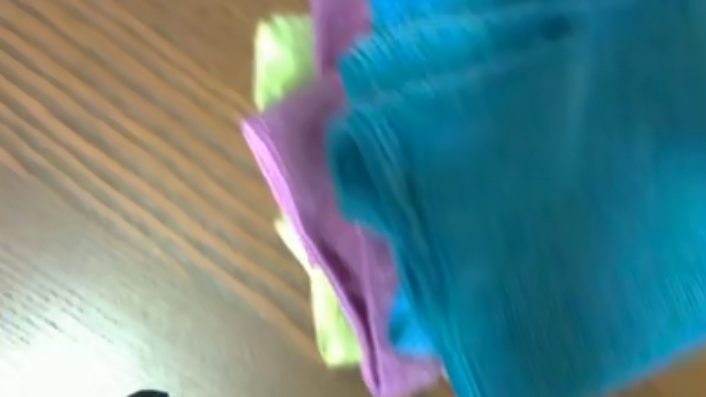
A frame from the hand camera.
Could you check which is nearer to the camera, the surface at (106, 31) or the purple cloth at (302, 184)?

The purple cloth at (302, 184) sits closer.

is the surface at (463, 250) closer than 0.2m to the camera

Yes

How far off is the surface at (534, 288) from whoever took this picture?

The camera is 0.168m from the surface at (534, 288).

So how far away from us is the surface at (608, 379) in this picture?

About 0.175m from the camera.

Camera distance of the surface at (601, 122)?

Roughly 0.165m from the viewpoint.

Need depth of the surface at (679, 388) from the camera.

Somewhere near 0.305m.

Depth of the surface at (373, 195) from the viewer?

The surface at (373, 195) sits about 0.153m away.

